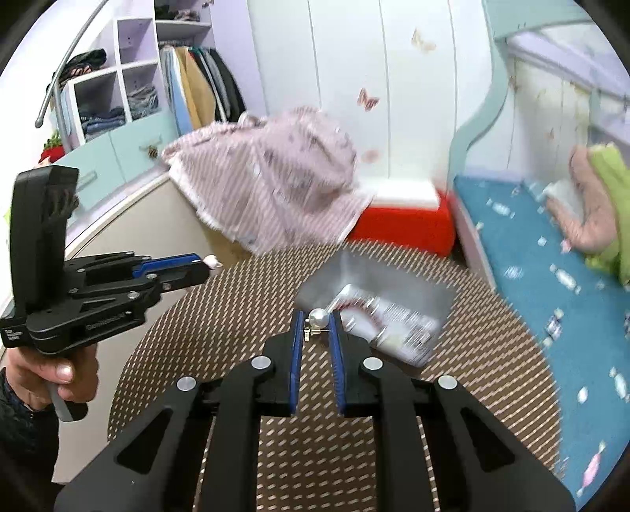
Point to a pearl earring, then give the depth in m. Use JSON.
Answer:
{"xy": [318, 318], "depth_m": 0.126}

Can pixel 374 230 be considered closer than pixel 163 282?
No

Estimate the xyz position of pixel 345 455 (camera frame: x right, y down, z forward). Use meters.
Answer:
(0.028, 0.180, 0.165)

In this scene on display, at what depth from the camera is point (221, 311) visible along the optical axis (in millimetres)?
326

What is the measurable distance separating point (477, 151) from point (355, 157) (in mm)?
769

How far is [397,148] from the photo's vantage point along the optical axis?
1277mm

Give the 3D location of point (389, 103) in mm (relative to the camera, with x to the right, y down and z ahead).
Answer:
(421, -856, 1119)

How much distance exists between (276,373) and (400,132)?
1.456 meters

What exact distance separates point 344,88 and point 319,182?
64.9 centimetres

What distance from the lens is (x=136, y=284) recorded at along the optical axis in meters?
0.122

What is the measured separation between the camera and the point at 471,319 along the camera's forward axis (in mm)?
254

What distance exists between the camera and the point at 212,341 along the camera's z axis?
285 millimetres

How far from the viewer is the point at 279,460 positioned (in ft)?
0.540

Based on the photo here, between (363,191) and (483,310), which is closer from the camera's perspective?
(483,310)

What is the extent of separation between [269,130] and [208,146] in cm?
25.1

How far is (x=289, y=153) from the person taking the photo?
33.76 inches

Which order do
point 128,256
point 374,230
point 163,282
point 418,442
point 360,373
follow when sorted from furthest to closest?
point 374,230 → point 128,256 → point 163,282 → point 360,373 → point 418,442

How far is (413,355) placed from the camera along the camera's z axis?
0.232 meters
